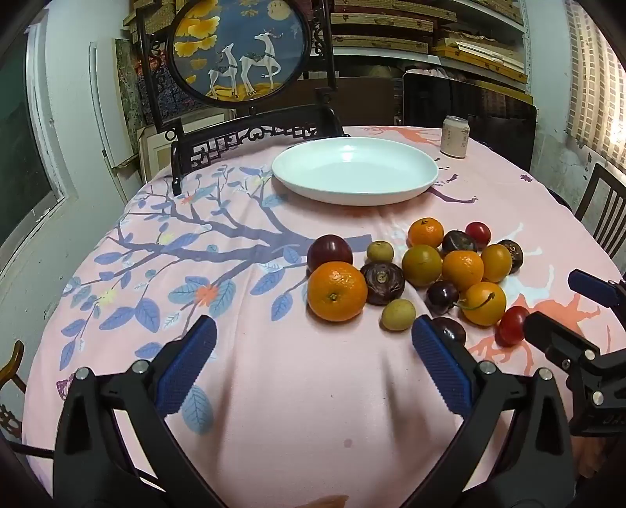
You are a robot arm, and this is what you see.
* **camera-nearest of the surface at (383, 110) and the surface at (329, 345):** the surface at (329, 345)
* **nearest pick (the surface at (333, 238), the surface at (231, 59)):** the surface at (333, 238)
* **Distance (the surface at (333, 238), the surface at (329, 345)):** 9 cm
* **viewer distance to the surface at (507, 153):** 130 cm
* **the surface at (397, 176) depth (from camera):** 36 cm
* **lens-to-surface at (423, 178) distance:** 33 cm
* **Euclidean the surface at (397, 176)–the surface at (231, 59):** 40 cm
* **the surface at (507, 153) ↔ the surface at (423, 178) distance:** 177 cm
